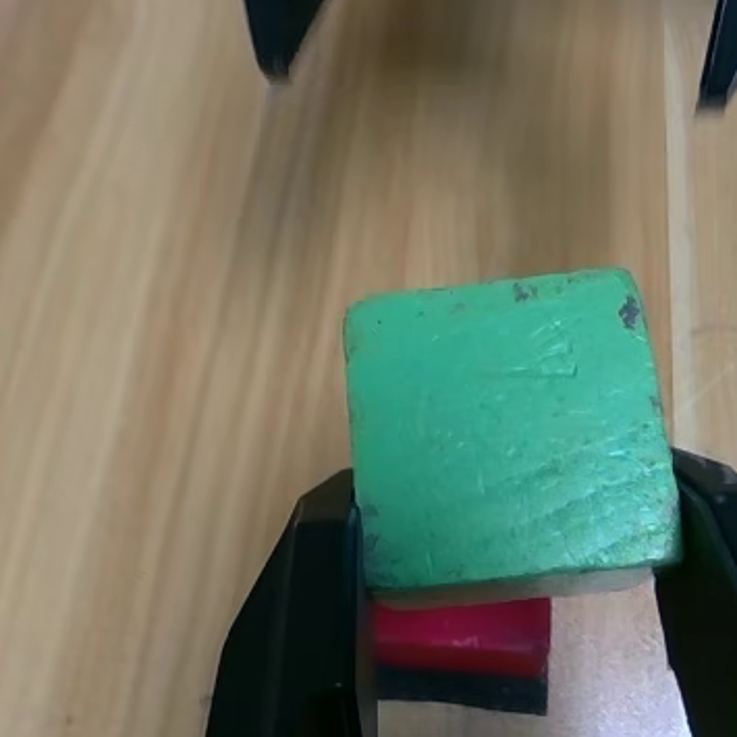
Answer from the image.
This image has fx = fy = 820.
the green block located at (511, 451) z-depth	4 inches
